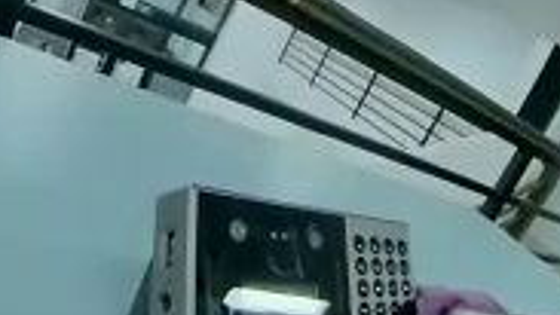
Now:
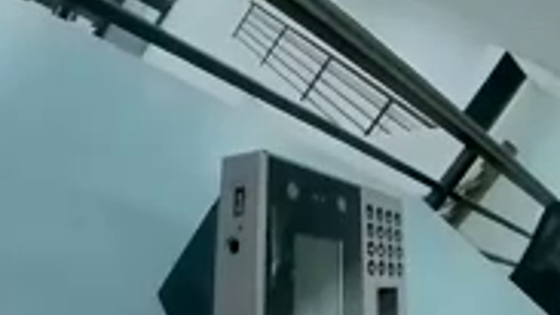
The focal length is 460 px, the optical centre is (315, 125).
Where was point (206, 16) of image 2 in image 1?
[250, 47]
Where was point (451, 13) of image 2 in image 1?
[494, 13]
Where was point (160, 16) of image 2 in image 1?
[204, 52]
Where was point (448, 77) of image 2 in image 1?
[497, 79]
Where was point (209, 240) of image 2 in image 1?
[147, 292]
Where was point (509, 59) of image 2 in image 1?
[559, 52]
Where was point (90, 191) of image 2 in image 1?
[64, 236]
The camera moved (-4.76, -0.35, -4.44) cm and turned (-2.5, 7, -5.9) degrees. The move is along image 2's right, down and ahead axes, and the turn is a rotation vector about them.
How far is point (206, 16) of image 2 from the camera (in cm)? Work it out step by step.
In image 1: (250, 47)
Lens distortion: small
Without the rotation = (250, 47) rotated by (2.5, -7, 5.9) degrees = (200, 15)
Parallax in x = 200 - 206 = -6 px, too small to triangulate
Estimated depth: about 723.4 cm
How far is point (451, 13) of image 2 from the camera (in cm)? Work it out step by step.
In image 1: (494, 13)
Lens distortion: too large to triangulate
Estimated depth: about 546.6 cm
